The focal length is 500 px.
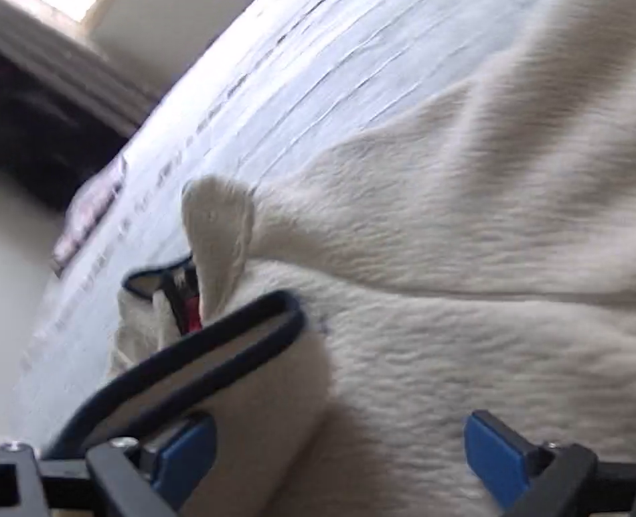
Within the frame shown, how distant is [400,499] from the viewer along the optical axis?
0.470 ft

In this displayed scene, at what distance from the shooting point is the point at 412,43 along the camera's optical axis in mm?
342

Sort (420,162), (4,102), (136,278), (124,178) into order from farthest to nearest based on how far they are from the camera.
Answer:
1. (4,102)
2. (124,178)
3. (136,278)
4. (420,162)

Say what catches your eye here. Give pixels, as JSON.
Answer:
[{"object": "cuff", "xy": [225, 352]}]

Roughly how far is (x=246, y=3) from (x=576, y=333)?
7.408 feet

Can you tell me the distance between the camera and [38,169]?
6.471 ft

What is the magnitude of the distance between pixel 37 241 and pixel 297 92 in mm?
1927

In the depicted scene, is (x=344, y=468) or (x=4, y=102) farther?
(x=4, y=102)

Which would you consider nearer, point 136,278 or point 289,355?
point 289,355

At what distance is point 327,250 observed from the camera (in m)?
0.238

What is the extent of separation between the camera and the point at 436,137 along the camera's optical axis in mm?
223

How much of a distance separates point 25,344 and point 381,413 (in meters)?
1.848

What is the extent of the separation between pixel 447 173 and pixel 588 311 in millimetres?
91

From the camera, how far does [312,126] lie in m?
0.386

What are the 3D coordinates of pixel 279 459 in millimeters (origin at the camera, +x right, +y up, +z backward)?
(-13, -67, -158)

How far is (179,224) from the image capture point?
1.750 ft

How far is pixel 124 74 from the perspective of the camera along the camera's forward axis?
1998 mm

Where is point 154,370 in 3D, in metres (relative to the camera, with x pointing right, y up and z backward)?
(-0.044, -0.029, -0.127)
